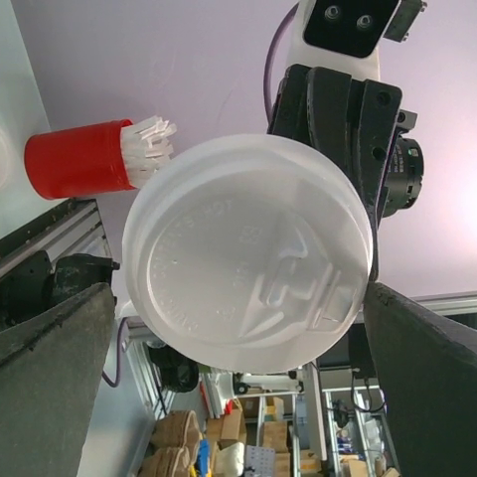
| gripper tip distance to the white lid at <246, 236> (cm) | 2.4 |
